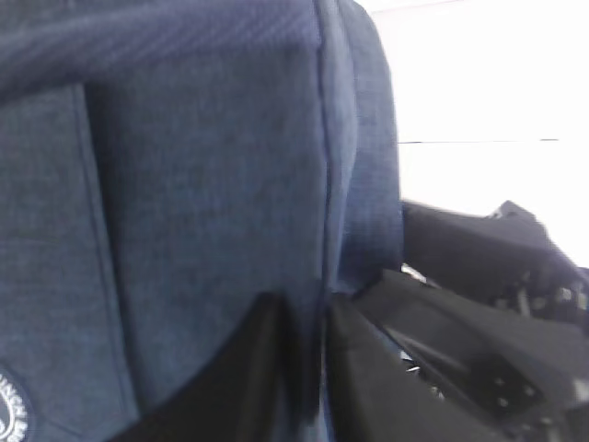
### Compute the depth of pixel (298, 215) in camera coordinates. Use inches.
4.3

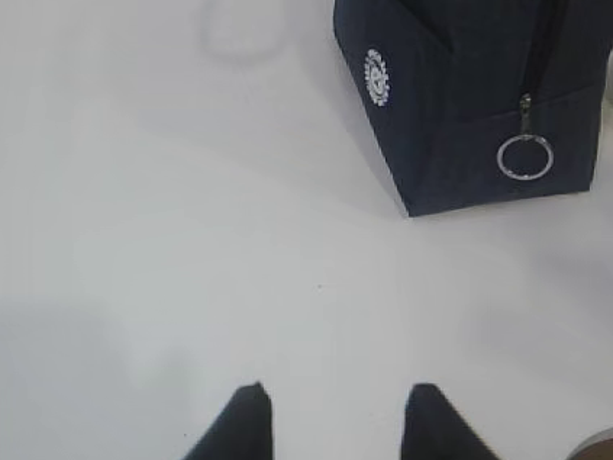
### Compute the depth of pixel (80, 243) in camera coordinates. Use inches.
18.3

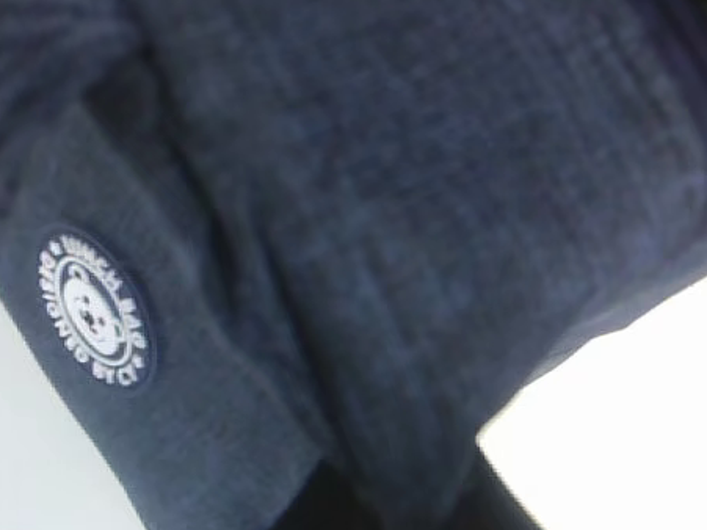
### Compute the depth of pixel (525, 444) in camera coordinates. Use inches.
11.2

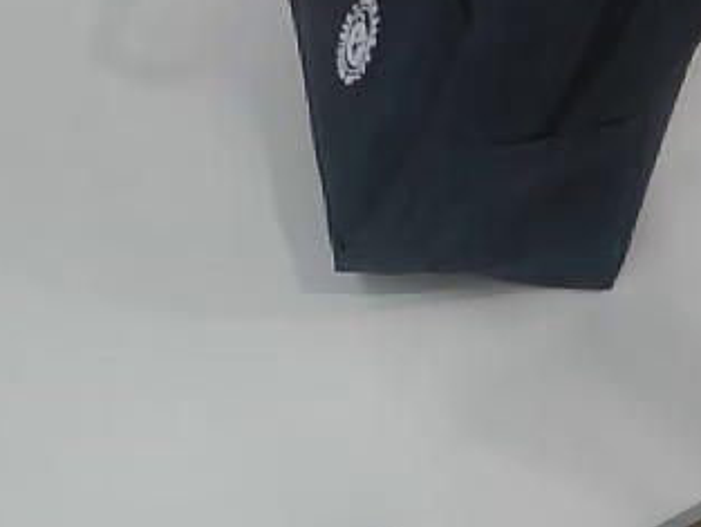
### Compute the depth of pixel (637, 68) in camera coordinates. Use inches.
14.5

